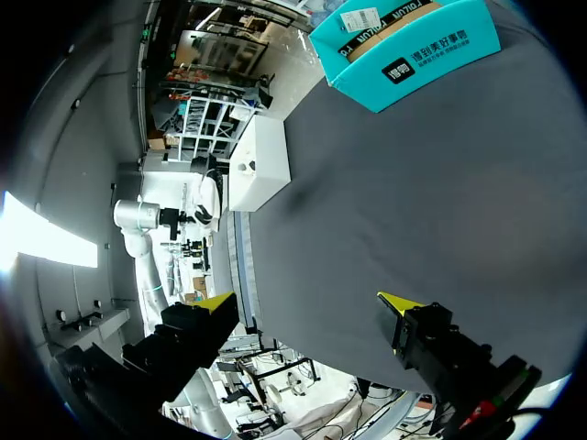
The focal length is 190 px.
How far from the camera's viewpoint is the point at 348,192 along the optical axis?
48.1 cm

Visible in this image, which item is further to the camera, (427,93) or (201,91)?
(201,91)

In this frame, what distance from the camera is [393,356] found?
0.34 meters

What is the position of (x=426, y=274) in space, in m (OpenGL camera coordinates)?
(0.229, -0.094, -0.310)

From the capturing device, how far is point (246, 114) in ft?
9.94

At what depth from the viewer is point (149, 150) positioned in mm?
3682

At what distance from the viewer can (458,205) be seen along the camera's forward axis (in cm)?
26.2

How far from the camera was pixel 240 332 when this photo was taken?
2197mm

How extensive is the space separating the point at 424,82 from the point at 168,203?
5104 mm

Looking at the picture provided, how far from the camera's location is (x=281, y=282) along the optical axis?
0.77 meters

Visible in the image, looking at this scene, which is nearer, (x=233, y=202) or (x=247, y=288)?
(x=233, y=202)

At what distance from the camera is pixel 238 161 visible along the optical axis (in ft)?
3.03

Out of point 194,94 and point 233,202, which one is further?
point 194,94

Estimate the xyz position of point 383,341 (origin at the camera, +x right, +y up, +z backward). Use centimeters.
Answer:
(18.1, -27.5, -37.1)

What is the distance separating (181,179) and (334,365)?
5148 millimetres

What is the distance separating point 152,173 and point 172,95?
2.54 m

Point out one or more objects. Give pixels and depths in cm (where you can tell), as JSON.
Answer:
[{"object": "teal cardboard box", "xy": [413, 47]}, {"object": "white shoebox", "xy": [261, 160], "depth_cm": 64.0}]

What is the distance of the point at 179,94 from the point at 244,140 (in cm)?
286.9
